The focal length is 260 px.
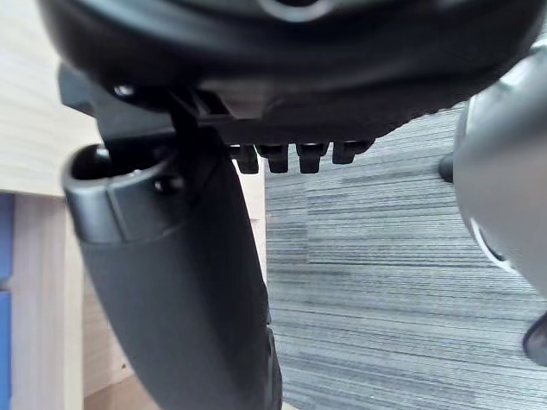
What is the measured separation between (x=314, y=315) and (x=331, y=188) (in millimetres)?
309

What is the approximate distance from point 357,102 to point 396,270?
58.1 centimetres

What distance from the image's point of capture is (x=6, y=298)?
0.323 meters

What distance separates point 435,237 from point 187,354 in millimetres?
585

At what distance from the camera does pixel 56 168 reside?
0.262 metres

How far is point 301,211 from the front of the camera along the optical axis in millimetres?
658

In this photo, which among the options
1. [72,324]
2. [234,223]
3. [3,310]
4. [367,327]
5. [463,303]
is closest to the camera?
[234,223]

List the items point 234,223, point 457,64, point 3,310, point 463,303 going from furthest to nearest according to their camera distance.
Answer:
point 463,303, point 3,310, point 234,223, point 457,64

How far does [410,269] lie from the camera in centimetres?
54.2

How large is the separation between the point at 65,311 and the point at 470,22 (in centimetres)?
36.6

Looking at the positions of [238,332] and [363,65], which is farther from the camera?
[238,332]

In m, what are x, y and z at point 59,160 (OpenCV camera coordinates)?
(-0.215, -0.044, 0.265)

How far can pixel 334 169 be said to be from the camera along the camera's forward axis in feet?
2.067

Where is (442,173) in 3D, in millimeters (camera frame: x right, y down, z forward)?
(346, -65, 526)

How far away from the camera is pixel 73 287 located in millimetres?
283

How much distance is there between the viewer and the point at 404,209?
0.556m

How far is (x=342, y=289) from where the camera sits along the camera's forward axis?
0.598 m

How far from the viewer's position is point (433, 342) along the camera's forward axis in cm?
51.4

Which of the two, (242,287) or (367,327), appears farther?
(367,327)

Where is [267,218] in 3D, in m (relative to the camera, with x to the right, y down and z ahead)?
(-0.017, 0.037, 0.698)

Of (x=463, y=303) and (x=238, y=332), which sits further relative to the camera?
(x=463, y=303)

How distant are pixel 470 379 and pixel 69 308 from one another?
0.668m

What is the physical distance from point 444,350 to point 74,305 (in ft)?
2.050
